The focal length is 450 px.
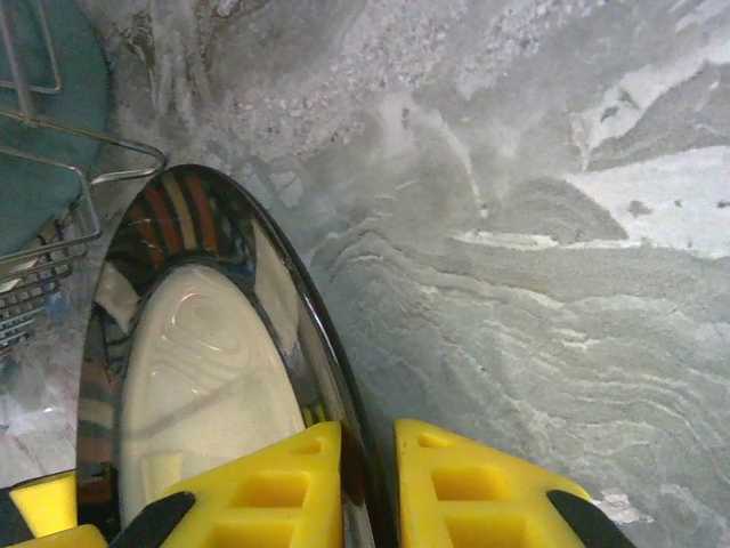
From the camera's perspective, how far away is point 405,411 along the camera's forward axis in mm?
127

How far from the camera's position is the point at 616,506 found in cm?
9.4

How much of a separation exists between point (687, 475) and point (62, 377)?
367 millimetres

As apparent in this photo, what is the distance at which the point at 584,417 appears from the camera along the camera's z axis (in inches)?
3.81

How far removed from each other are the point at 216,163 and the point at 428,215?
10.0 centimetres

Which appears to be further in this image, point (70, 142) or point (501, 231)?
point (70, 142)

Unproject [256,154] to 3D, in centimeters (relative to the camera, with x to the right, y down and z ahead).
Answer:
(-4.0, -4.3, 15.9)

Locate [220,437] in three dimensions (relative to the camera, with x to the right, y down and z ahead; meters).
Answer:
(-0.055, 0.062, 0.169)

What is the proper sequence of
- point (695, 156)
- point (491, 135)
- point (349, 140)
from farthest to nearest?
point (349, 140) > point (491, 135) > point (695, 156)

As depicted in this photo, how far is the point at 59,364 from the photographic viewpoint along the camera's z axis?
12.58 inches

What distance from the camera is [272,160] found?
15.4 centimetres

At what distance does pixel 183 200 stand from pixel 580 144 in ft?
0.38

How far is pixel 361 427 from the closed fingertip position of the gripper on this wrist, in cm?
0.6

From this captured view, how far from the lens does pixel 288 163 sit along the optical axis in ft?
0.49

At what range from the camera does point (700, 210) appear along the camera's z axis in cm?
8.1

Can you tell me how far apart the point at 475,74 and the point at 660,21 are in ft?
0.12

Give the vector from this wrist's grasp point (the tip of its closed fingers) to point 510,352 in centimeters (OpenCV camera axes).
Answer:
(3.3, -1.7, 1.3)

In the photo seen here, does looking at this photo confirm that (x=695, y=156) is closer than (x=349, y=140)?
Yes

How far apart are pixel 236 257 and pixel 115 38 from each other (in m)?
0.17

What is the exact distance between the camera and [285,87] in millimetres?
147

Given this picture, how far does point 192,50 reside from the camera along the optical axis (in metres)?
0.18

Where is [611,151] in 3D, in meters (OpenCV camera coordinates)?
(0.049, -0.025, 0.089)

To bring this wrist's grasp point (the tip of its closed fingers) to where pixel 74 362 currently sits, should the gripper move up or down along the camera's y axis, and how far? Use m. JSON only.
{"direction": "down", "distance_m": 0.024}

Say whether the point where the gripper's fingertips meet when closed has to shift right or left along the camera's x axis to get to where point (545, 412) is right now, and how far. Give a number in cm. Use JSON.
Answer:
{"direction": "right", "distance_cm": 4.0}

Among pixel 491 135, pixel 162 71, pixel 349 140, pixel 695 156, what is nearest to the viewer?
pixel 695 156

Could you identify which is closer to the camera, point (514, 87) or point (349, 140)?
point (514, 87)

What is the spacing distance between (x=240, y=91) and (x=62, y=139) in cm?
9.6
